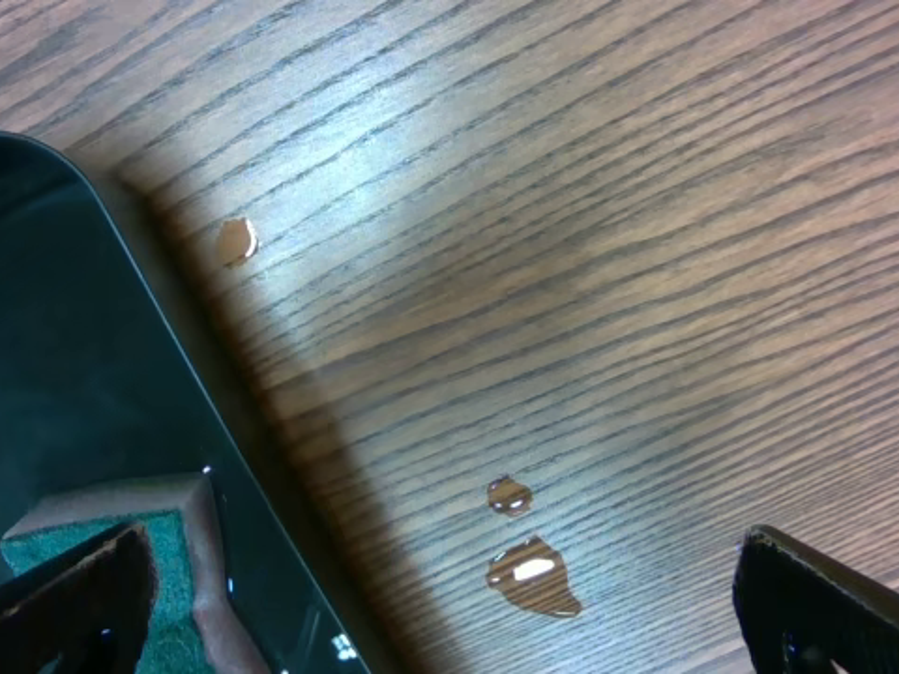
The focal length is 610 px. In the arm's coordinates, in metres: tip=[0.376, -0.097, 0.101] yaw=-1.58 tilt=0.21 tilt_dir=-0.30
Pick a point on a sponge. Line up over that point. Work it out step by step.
Sponge: at (199, 643)
Where the gripper would land: (423, 367)
Error right in the image ≈ -0.072 m
Error up in the image ≈ -0.086 m
Image right, in the arm's axes = (cos(yaw), sin(yaw)) = (cos(-1.58), sin(-1.58)) = (-0.009, -1.000)
Image up, in the arm's axes = (-sin(yaw), cos(yaw)) = (1.000, -0.009)
Move = error right × image right + error up × image up = -0.072 × (-0.009, -1.000) + (-0.086) × (1.000, -0.009) = (-0.085, 0.073) m
Target = tip + move = (0.376, -0.097) + (-0.085, 0.073) = (0.291, -0.024) m
Length of the move = √((-0.085)² + 0.073²) = 0.112 m
Already lined up (within 0.02 m)? 0.112 ≥ 0.02, so no
